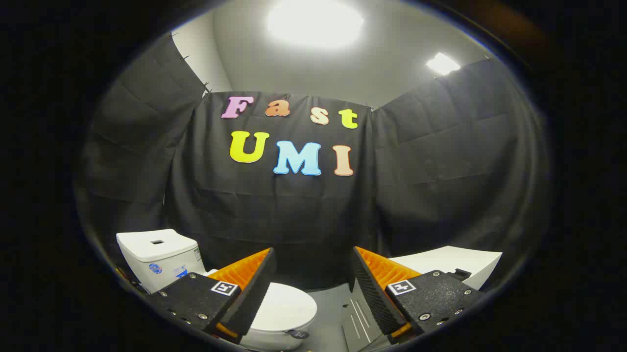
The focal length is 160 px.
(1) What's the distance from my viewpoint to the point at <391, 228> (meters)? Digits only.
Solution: 1.026
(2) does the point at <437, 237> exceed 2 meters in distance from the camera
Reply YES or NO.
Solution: NO.
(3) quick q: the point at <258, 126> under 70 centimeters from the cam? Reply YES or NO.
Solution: NO.
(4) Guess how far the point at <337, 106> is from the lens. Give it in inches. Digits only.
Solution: 60.9
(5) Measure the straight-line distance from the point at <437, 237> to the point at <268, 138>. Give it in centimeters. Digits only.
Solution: 146.4
